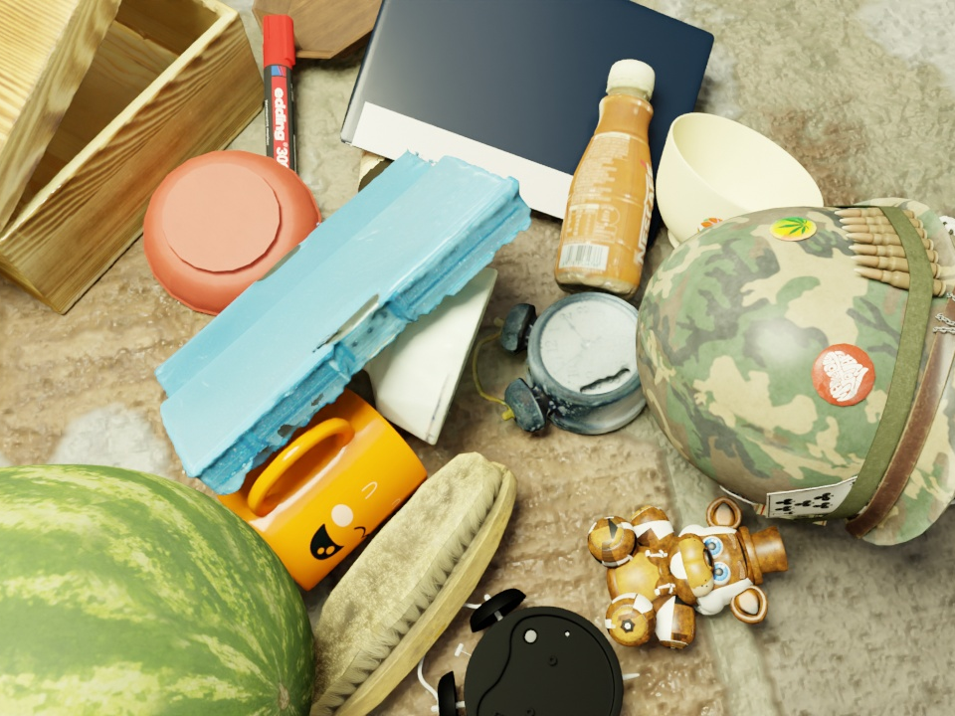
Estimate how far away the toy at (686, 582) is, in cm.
54.9
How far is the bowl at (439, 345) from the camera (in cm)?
56.6
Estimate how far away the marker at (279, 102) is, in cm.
68.0
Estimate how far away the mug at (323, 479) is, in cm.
53.2
